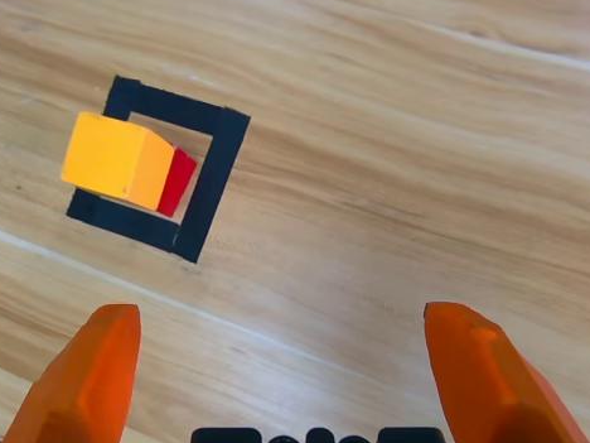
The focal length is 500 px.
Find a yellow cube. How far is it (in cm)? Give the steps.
Position in the image: (116, 159)
Edges: (69, 143), (166, 174)
Span in the image = sqrt((166 - 69)^2 + (174 - 143)^2) = 102 px
True span: about 5.3 cm
Depth = focal length * true span / span in the image = 500 * 5.3 / 102 = 26.0 cm
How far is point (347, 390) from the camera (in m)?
0.31
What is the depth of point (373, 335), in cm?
30.4
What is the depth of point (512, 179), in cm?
29.1
